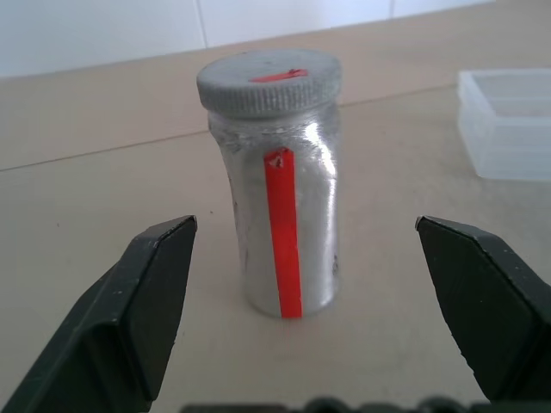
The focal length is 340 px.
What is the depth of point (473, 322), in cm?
7.5
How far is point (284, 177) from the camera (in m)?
0.12
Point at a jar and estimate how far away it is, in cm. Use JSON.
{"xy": [277, 184], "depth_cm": 12.6}
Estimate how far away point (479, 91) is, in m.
0.26
